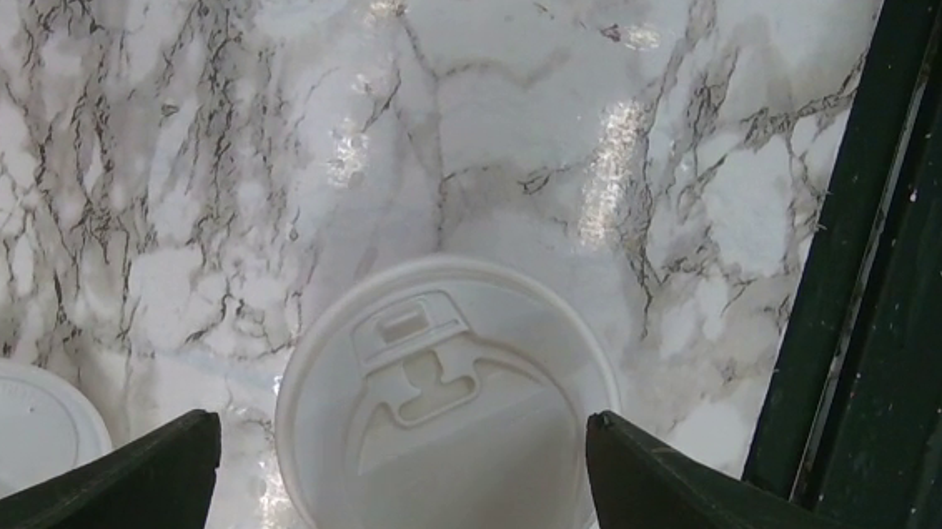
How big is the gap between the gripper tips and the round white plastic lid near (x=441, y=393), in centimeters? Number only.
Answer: 1.5
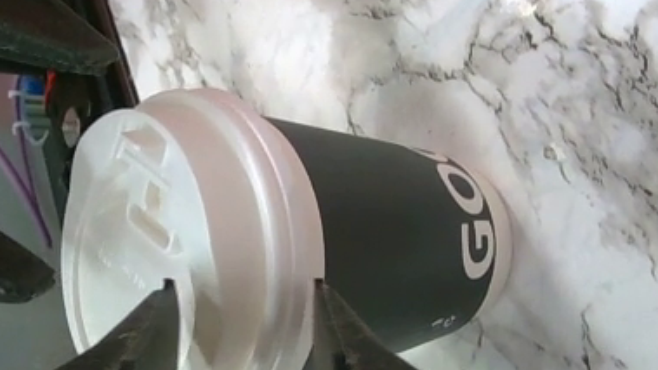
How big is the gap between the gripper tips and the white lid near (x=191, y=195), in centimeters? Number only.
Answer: 2.7
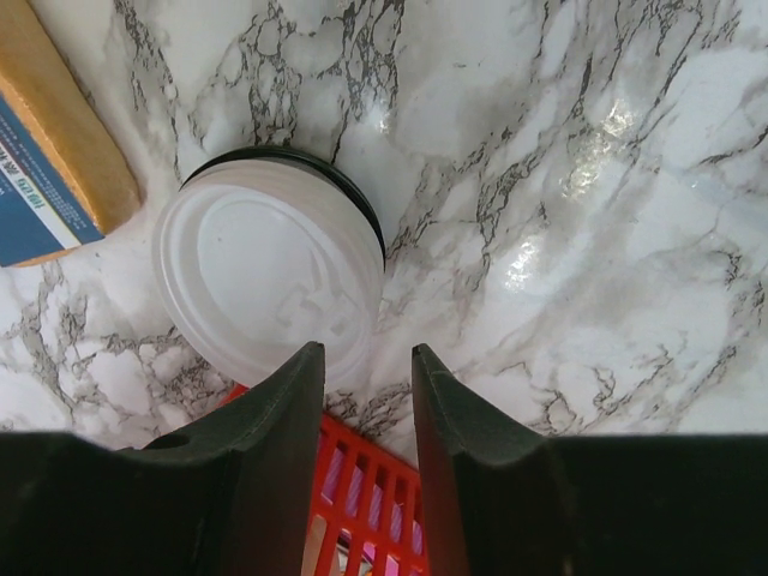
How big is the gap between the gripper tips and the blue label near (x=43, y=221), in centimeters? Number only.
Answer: 15.2
